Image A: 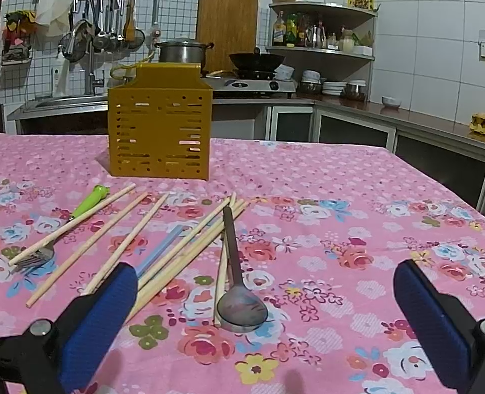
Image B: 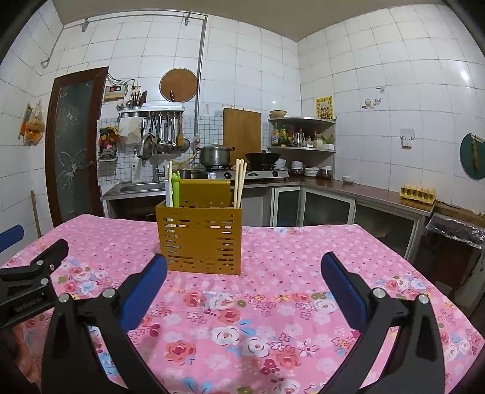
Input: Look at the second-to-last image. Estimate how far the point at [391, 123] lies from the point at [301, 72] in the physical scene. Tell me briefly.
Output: Close to 108.8 centimeters.
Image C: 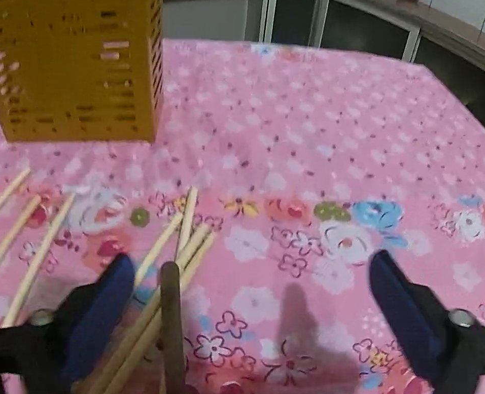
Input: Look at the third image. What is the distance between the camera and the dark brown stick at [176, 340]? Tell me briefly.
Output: It's roughly 13.4 centimeters from the lens.
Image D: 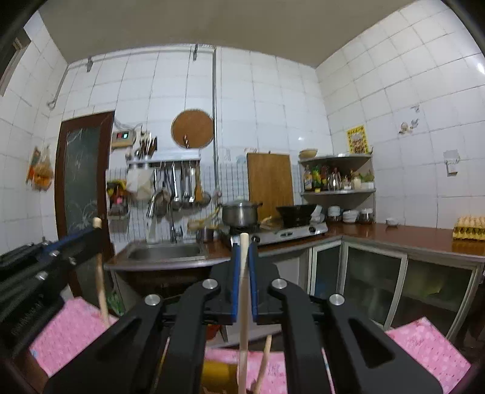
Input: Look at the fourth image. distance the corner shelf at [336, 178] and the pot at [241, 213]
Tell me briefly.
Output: I'd say 93.9 centimeters.
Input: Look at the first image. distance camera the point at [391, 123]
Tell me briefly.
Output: Maybe 122.8 centimeters.
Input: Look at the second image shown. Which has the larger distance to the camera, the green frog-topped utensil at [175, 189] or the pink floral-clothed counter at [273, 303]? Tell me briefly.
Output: The green frog-topped utensil lies farther out.
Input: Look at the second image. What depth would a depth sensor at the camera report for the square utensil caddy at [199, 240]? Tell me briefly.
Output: 31.4 centimeters from the camera.
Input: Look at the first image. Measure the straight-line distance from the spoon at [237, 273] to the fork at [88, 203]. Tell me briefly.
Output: ~20.8 centimeters
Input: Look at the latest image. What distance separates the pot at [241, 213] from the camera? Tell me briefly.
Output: Roughly 118.2 centimeters from the viewpoint.
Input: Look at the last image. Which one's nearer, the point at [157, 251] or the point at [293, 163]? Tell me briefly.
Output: the point at [157, 251]
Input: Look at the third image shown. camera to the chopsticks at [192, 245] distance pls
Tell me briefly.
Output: Estimated at 18.3 centimeters.
